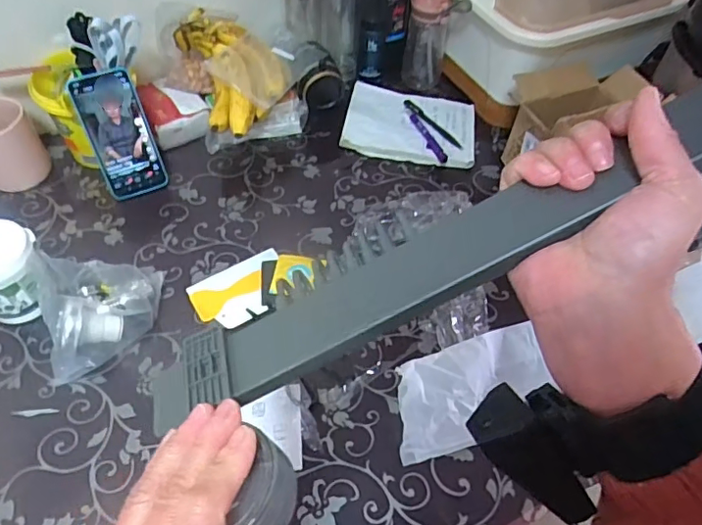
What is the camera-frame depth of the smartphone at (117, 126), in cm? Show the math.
Edge pixels: (95, 73), (143, 195)
True span parallel to the image plane ≈ 18.1 cm
Span in pixels = √((143 − 95)² + (195 − 73)²) = 131 px
Focal length ≈ 540 px
Distance from the camera = focal length × true span ÷ span in pixels = 540 × 18.1 ÷ 131 = 74.6 cm
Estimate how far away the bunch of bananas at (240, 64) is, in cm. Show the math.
Edge pixels: (178, 24), (268, 111)
True span parallel to the image plane ≈ 18.6 cm
Span in pixels = √((268 − 178)² + (111 − 24)²) = 125 px
Distance from the camera = focal length × true span ÷ span in pixels = 540 × 18.6 ÷ 125 = 80.4 cm
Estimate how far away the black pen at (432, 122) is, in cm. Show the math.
Edge pixels: (404, 100), (462, 147)
True span parallel to the image plane ≈ 12.0 cm
Span in pixels = √((462 − 404)² + (147 − 100)²) = 75 px
Distance from the camera = focal length × true span ÷ span in pixels = 540 × 12.0 ÷ 75 = 86.4 cm
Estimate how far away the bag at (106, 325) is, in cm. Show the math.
Edge pixels: (60, 257), (60, 385)
True span parallel to the image plane ≈ 14.5 cm
Span in pixels = 385 − 257 = 128 px
Distance from the camera = focal length × true span ÷ span in pixels = 540 × 14.5 ÷ 128 = 61.2 cm
